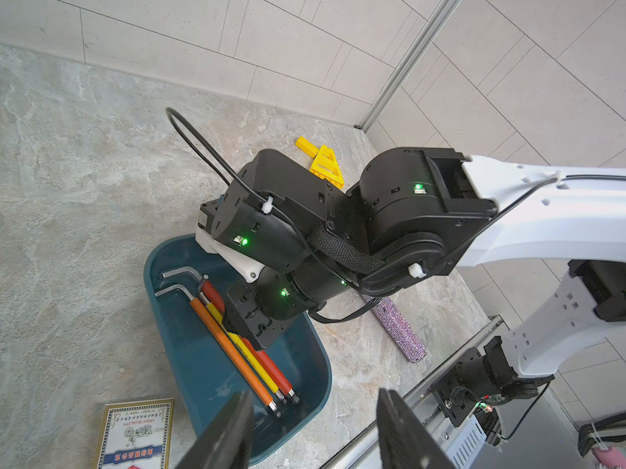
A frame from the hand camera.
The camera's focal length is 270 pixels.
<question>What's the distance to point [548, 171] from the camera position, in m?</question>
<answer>0.183 m</answer>
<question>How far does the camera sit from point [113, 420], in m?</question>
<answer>0.245 m</answer>
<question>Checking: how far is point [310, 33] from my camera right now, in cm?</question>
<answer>64.4 cm</answer>
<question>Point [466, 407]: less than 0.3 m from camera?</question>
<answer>No</answer>
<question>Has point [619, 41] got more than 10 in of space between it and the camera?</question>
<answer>Yes</answer>
